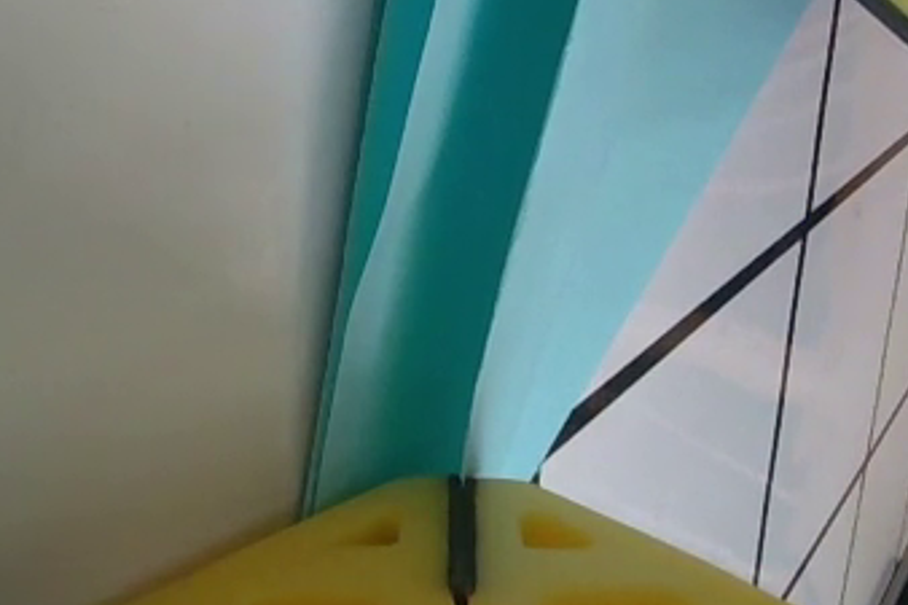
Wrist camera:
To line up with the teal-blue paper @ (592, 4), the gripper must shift right.
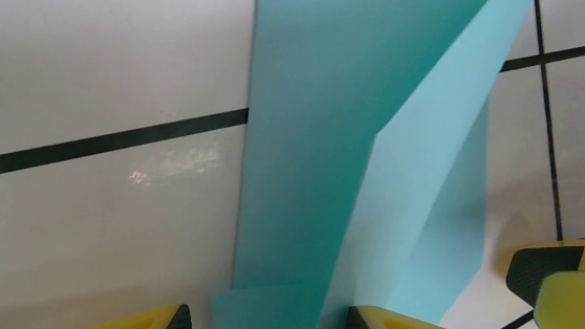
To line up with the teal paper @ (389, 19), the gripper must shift right.
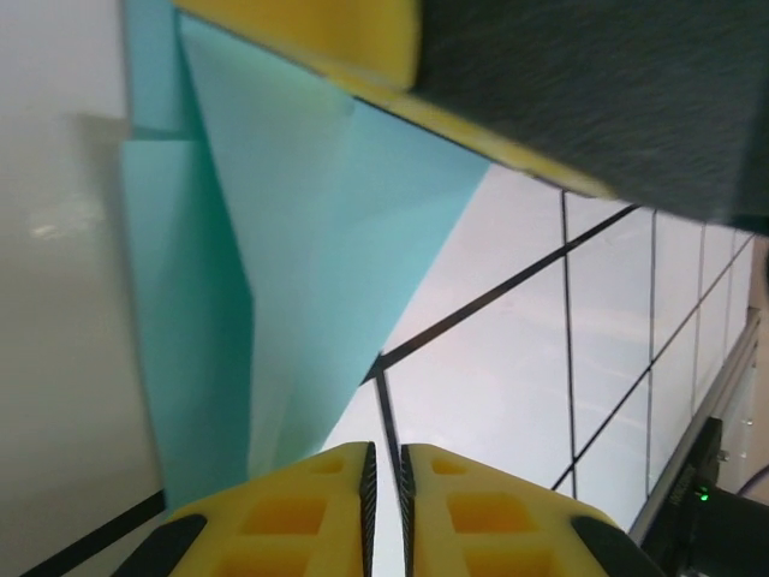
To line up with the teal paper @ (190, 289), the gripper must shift left.
